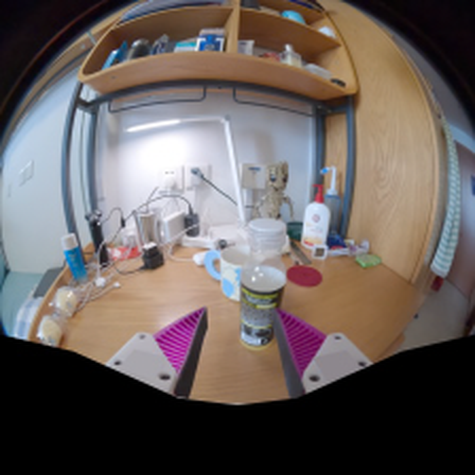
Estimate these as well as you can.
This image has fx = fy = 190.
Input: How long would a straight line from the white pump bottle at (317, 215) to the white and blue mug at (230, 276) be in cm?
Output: 32.5 centimeters or so.
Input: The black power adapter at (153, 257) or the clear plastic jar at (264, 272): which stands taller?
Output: It's the clear plastic jar.
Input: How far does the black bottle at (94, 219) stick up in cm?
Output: It stands 15.2 centimeters high.
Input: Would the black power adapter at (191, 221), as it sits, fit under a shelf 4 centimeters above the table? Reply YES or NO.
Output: NO
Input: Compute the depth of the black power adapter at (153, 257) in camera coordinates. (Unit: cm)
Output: Its depth is about 42.6 centimeters.
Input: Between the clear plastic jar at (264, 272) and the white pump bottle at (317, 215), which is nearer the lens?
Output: The clear plastic jar is nearer the lens.
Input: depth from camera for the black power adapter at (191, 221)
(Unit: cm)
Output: Maybe 53.6 centimeters.
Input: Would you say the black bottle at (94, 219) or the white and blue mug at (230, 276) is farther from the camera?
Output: The black bottle is farther.
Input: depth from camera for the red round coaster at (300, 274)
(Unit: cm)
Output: I'd say 41.9 centimeters.
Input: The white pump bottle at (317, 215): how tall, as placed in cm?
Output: It stands 14.7 centimeters high.
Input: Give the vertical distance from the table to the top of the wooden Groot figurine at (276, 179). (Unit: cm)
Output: It reaches 23.5 centimeters.
